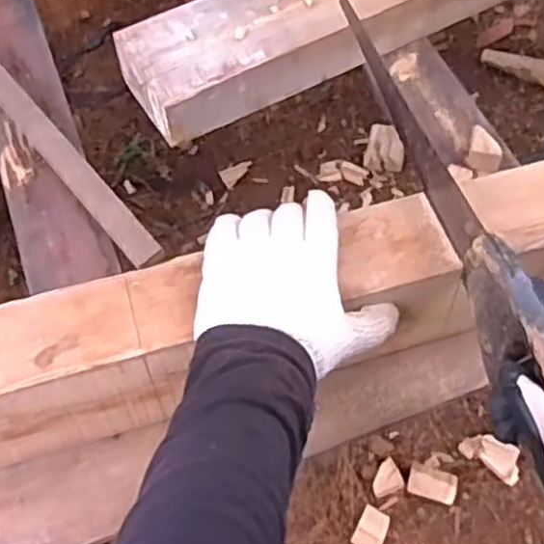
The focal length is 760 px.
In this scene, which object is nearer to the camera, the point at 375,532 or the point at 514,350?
the point at 514,350

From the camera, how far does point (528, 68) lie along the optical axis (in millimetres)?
1982

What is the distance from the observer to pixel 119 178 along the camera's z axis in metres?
1.801

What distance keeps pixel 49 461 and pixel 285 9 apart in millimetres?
517

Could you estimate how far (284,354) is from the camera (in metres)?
0.507

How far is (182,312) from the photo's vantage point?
0.567 m

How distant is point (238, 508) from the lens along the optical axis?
366 mm

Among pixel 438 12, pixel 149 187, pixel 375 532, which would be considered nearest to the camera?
pixel 438 12

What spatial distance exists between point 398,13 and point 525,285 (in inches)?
17.64

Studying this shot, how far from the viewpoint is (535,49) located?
2047 millimetres

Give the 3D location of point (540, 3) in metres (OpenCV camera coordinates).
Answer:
(0.755, -0.754, 2.092)

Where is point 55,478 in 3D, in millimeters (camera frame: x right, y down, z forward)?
(-177, 168, 627)

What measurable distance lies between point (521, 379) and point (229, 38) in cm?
48.5

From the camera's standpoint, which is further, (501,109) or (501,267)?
(501,109)

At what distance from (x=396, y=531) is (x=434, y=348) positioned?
77.1 centimetres

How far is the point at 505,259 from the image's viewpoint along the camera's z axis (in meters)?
0.514

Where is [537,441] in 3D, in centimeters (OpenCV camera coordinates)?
(16.3, 10.4, 47.3)

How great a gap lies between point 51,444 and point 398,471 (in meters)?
0.903

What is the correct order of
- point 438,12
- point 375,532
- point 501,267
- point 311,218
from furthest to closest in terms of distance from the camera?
point 375,532 → point 438,12 → point 311,218 → point 501,267

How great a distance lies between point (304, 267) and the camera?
54.9cm

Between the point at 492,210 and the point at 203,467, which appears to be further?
the point at 492,210

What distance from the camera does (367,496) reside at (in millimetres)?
1379

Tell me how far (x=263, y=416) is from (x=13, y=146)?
50.7cm
